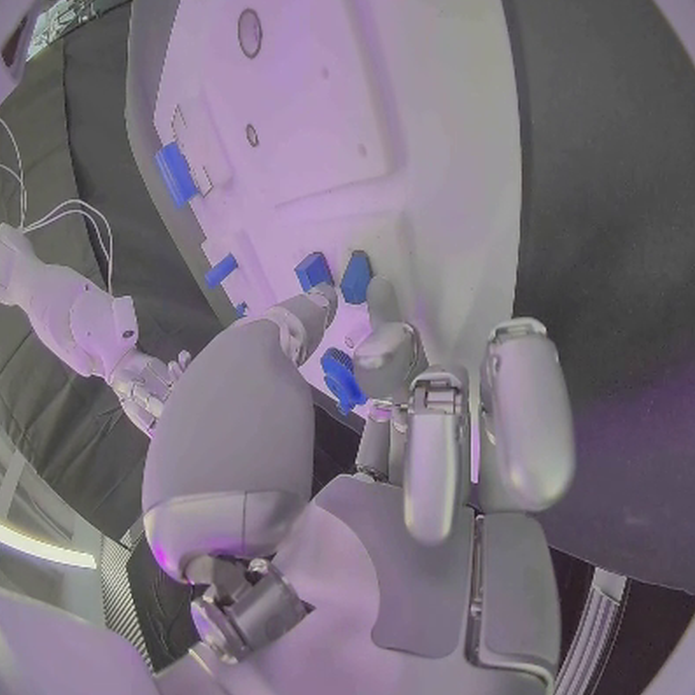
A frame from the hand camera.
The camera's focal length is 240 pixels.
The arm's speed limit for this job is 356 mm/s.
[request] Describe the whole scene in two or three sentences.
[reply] A robotic hand with rounded grey fingers reaches over a pale board that holds several blue pieces, including blocky ones and a toothed one. Another robot hand and arm are visible at the left, over dark fabric. The picture has a purple tint and a curved, wide-angle look.
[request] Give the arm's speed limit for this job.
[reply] 356 mm/s
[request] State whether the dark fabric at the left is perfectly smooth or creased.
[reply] Creased
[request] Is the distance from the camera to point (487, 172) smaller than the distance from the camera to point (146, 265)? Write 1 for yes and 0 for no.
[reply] 1
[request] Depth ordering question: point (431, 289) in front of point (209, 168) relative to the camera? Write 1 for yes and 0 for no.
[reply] 1
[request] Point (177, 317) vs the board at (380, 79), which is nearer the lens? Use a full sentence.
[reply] Between point (177, 317) and the board at (380, 79), the one more in the foreground is the board at (380, 79).
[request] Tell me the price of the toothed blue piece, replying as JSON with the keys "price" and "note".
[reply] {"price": null, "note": "The price can't be told from the photo."}
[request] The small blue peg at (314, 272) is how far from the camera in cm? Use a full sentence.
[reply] The small blue peg at (314, 272) sits 14.5 cm from the camera.
